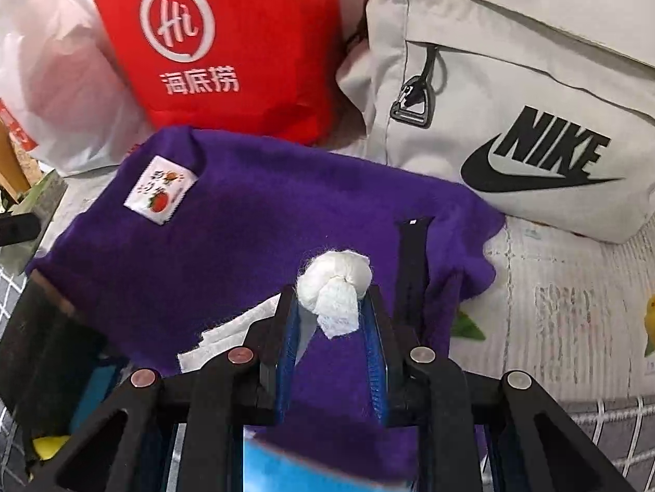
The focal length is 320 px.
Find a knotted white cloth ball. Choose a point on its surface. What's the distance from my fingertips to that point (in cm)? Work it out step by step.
Where the fingertips would meet: pixel (333, 300), depth ≈ 12.9 cm
Knotted white cloth ball: pixel (335, 278), depth ≈ 10.3 cm
Ahead = object depth - fingertip depth = 10.3 - 12.9 = -2.6 cm
Right of the fingertips ≈ 0.0 cm
Down from the fingertips ≈ -1.5 cm
Straight-line distance = √(ahead² + right² + down²) = √((-2.6)² + 0.0² + (-1.5)²) = 3.0 cm
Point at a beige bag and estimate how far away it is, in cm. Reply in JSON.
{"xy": [523, 108], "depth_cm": 18.8}
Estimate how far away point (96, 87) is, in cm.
28.8
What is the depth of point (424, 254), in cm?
22.7
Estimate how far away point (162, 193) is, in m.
0.289
